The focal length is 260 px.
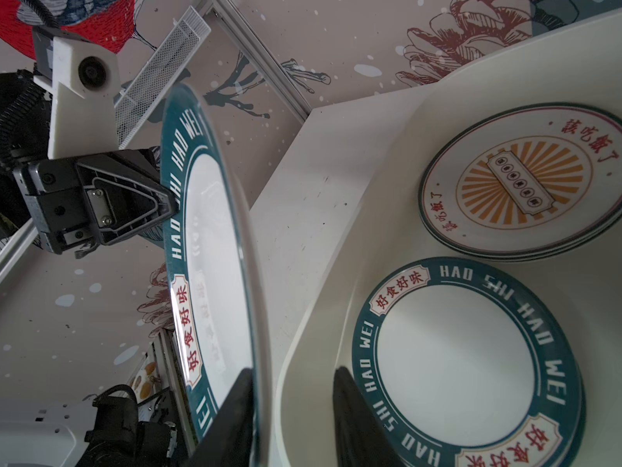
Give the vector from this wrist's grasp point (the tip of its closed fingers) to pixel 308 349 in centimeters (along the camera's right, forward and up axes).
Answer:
(0.3, 20.0, -7.1)

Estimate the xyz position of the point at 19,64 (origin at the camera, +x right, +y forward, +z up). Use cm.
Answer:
(-55.6, 45.5, 29.9)

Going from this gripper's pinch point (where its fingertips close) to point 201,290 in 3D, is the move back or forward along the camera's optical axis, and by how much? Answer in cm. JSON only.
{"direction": "forward", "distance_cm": 8.5}

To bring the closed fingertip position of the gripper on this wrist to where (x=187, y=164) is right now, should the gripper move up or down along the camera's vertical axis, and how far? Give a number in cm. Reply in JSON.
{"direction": "up", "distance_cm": 8.8}

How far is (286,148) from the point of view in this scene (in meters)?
0.82

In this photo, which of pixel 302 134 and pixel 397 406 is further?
pixel 302 134

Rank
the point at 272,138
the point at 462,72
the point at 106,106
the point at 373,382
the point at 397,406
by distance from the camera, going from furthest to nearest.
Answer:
the point at 272,138 > the point at 462,72 > the point at 373,382 > the point at 397,406 > the point at 106,106

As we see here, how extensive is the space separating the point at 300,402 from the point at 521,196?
0.31 meters

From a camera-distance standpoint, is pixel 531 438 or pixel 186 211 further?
pixel 531 438

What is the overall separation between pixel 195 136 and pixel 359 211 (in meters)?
0.23

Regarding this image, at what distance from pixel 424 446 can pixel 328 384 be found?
4.33 inches

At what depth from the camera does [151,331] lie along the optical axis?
703mm

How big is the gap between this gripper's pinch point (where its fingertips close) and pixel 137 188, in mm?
170

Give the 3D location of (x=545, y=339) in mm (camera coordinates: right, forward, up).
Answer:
(184, 221, -78)

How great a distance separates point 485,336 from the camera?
10.05 inches

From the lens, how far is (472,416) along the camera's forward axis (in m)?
0.23

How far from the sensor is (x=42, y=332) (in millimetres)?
558

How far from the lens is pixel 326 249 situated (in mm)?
459

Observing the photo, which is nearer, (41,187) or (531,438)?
(41,187)

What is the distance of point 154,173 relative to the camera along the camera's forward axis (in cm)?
19.8

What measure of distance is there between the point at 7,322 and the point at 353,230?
75.1cm

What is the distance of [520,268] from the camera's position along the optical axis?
269mm

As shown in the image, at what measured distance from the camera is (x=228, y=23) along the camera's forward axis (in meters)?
0.63

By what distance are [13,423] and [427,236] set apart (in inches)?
22.46

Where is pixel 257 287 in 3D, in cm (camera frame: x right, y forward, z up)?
(-1.6, 7.8, -1.5)

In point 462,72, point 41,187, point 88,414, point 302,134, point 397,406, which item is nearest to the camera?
point 41,187

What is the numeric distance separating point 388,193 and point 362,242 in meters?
0.07
